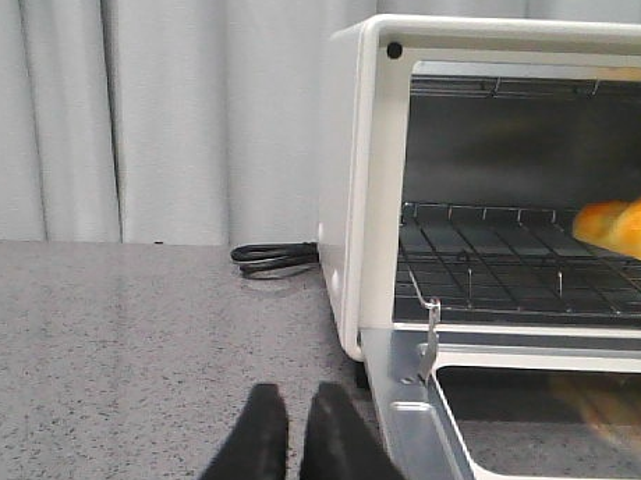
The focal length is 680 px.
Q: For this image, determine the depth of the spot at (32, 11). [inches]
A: 24.7
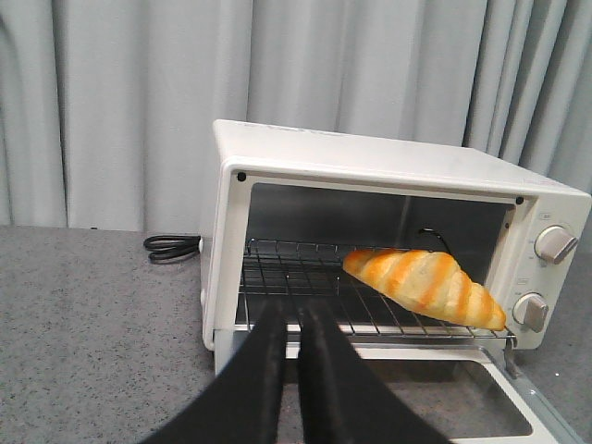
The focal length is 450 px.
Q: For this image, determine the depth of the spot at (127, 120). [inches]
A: 25.5
